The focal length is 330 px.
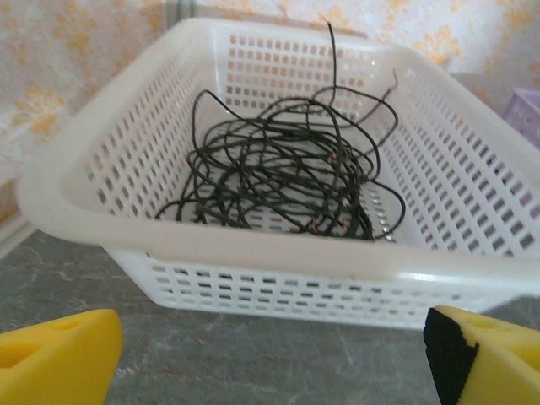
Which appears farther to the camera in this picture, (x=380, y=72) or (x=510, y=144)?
(x=380, y=72)

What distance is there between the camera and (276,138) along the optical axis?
0.36 metres

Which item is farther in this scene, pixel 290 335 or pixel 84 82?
pixel 84 82

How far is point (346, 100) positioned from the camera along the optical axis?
404 millimetres

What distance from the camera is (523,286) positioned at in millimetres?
119

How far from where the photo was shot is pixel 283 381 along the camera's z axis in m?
0.18

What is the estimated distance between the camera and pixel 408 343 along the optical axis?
207 mm

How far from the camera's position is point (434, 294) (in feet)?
0.51

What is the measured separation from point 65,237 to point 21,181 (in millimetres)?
36

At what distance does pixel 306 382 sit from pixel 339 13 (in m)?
0.44

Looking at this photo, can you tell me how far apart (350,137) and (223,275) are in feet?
0.99

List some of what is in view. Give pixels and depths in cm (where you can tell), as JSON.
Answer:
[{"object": "white perforated plastic basket", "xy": [254, 283], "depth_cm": 15.5}, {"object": "tangled black cable", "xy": [283, 173]}]

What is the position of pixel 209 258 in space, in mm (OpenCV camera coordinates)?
(-20, 19, 116)

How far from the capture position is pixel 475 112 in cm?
24.7

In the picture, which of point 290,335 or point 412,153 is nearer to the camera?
point 290,335

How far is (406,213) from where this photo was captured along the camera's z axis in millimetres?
287

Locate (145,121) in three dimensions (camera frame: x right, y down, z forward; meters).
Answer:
(-0.083, -0.057, 0.229)

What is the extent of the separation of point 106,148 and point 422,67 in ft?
1.03
